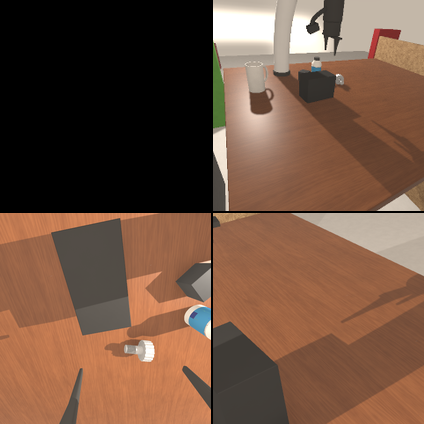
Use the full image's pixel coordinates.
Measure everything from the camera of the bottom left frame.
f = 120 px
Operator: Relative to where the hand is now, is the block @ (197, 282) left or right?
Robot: Hmm, right.
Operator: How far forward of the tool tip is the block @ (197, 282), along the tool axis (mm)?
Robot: 124 millimeters from the fingertips.
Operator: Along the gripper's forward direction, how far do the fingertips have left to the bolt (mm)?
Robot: 142 millimeters forward.
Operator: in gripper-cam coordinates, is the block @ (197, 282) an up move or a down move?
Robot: I'd say up.
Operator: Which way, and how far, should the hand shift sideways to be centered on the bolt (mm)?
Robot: I'd say 66 millimeters right.
